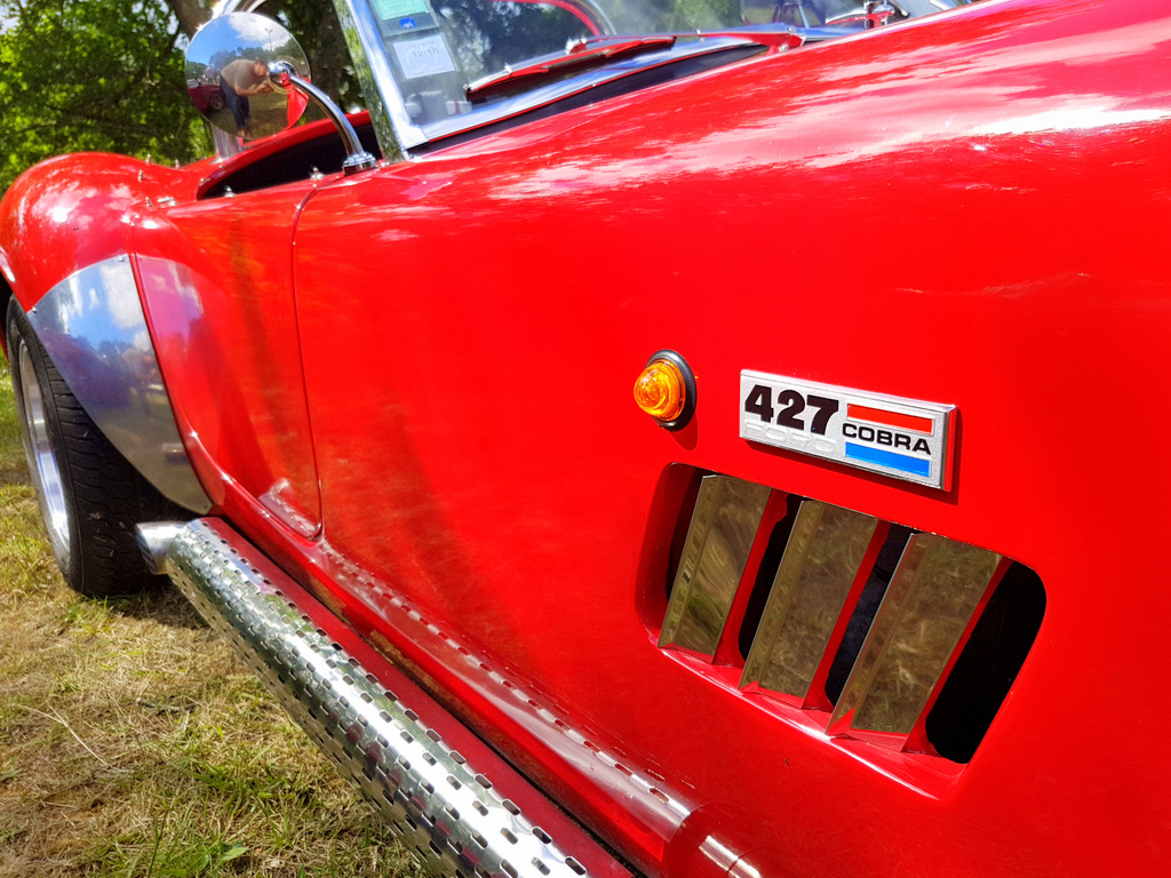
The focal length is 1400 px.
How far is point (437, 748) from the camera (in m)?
1.09
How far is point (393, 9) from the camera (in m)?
1.27
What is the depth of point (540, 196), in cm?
99.3
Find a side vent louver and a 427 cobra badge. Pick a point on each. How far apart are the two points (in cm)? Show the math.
Side vent louver: at (851, 615), depth: about 90.3 cm
427 cobra badge: at (850, 428), depth: about 84.1 cm
Gap in the image plane: about 12.1 cm
Depth gap = 90.3 - 84.1 = 6.2 cm
Total distance = sqrt(gap in the image plane^2 + depth gap^2) = sqrt(12.1^2 + 6.2^2) = 13.6 cm
